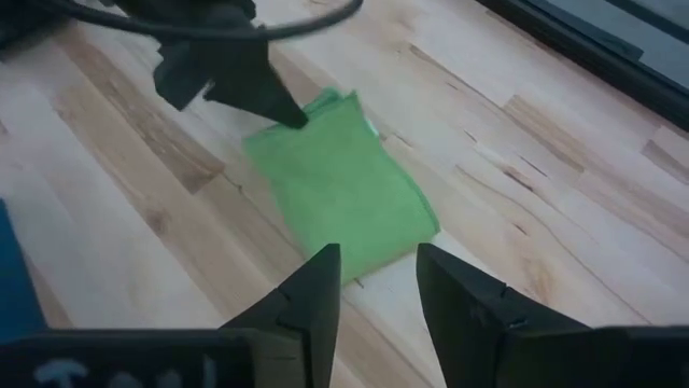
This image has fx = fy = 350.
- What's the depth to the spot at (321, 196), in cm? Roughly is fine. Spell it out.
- thirty centimetres
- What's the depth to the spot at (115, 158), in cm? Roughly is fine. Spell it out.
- thirty-two centimetres
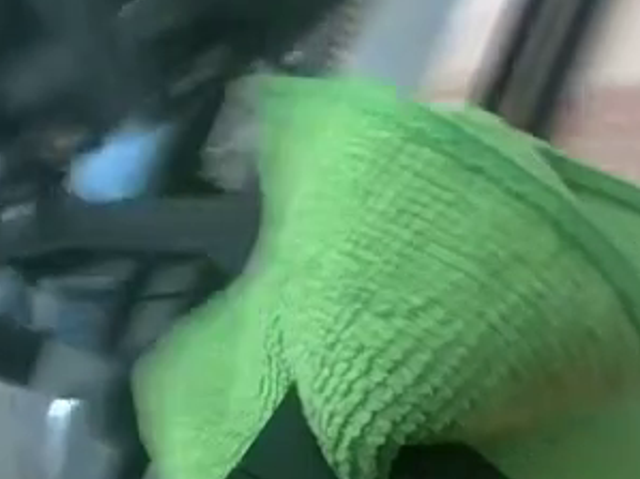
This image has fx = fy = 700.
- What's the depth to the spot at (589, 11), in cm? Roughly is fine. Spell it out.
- fifty-three centimetres
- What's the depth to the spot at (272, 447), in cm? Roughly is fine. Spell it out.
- eight centimetres
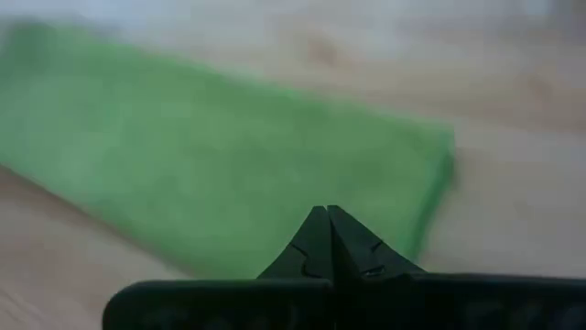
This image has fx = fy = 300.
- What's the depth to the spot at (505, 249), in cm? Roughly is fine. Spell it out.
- eleven centimetres
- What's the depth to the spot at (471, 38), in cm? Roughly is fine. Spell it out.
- eighteen centimetres
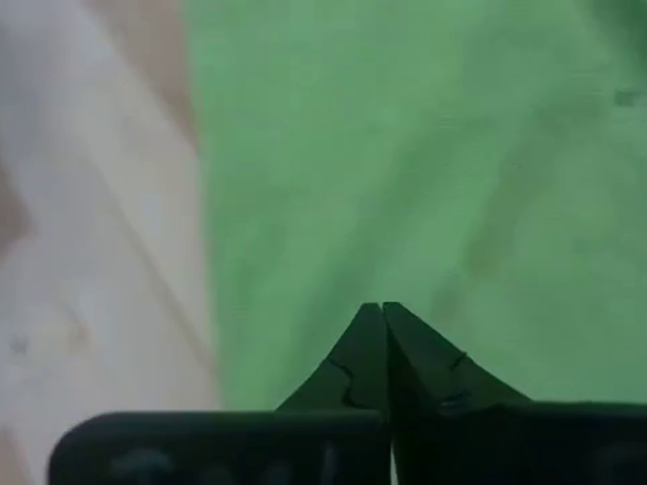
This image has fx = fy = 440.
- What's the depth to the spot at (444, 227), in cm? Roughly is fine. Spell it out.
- sixteen centimetres
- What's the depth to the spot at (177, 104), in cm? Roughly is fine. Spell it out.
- twenty-one centimetres
